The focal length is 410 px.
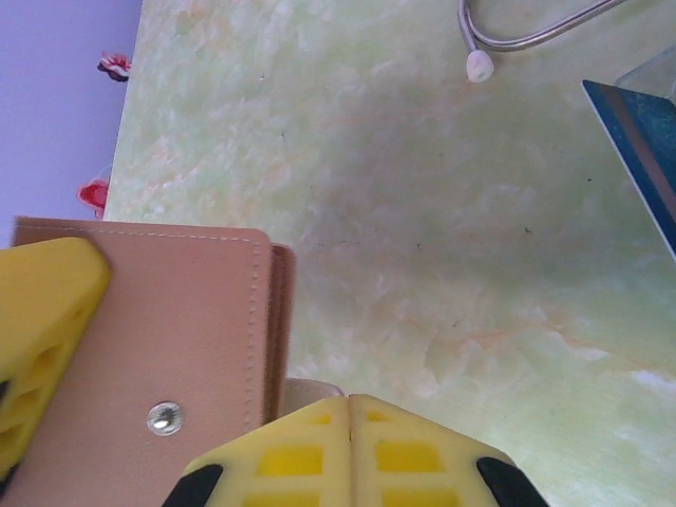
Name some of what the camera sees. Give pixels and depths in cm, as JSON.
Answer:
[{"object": "card holder", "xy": [180, 326], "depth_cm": 10.8}]

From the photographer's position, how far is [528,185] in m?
0.180

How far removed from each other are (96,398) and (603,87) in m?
0.176

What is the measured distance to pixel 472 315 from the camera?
18.9 cm

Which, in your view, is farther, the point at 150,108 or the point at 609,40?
the point at 150,108

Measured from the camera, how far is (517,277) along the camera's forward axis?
0.178 metres

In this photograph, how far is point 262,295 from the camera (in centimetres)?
10.5

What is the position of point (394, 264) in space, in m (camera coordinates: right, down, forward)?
(0.028, 0.006, 0.219)

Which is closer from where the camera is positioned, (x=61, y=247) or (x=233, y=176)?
(x=61, y=247)

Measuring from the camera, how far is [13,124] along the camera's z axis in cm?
48.1

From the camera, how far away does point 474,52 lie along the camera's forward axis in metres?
0.189

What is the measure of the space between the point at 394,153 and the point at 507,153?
0.063 meters

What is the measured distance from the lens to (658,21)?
15.6cm

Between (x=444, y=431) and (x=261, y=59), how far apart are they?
0.319m

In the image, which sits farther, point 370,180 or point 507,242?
point 370,180

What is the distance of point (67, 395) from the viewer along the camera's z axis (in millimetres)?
113

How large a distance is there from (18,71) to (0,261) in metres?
0.530

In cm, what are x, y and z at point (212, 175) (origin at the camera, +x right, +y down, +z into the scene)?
(-10.8, -6.6, 34.5)
